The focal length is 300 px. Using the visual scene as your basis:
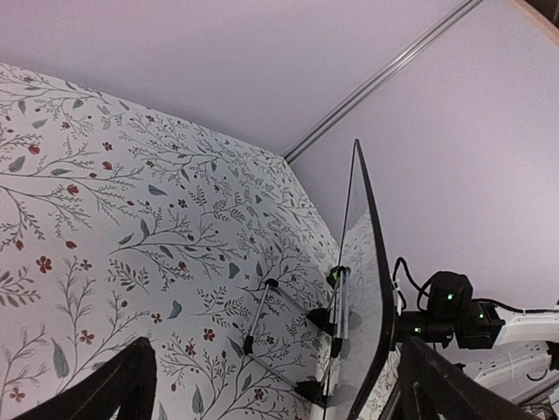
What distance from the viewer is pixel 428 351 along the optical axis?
77mm

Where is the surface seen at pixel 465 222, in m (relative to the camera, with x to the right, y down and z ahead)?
(0.494, 0.044, 0.671)

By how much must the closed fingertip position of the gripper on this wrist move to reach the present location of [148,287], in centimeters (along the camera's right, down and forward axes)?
(-14.2, 3.8, 20.7)

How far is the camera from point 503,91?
24.40 inches

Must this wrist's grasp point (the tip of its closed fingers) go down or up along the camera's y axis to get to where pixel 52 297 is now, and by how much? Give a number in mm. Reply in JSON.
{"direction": "down", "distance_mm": 31}

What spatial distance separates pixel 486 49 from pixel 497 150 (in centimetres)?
31.4

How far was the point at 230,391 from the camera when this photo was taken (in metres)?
0.287

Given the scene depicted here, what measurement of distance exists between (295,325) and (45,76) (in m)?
0.565

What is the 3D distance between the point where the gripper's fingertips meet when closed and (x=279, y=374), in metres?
0.310

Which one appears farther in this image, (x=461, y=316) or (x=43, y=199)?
(x=461, y=316)

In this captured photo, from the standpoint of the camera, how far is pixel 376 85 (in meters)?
0.826

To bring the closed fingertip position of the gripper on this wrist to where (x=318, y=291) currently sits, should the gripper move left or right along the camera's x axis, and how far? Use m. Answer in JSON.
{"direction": "right", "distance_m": 0.082}

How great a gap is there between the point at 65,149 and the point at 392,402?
2.372 ft

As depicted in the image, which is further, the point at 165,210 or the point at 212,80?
the point at 212,80

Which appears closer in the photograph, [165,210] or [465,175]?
[165,210]

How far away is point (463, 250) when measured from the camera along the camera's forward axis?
0.667 metres

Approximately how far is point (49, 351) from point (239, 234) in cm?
35.2

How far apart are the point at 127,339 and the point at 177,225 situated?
0.609 ft

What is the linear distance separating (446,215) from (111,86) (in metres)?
0.823

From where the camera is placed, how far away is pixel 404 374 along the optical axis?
0.086m

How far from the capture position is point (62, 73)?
0.369 m

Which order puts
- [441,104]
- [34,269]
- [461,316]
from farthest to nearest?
1. [441,104]
2. [461,316]
3. [34,269]

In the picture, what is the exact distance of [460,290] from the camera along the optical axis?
1.286 ft

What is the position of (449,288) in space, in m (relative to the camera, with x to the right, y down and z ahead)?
(0.267, 0.127, 0.396)

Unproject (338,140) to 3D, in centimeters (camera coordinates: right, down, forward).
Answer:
(19.0, -20.2, 89.2)

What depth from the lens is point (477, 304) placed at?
1.365 ft

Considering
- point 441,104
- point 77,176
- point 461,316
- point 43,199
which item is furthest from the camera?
point 441,104
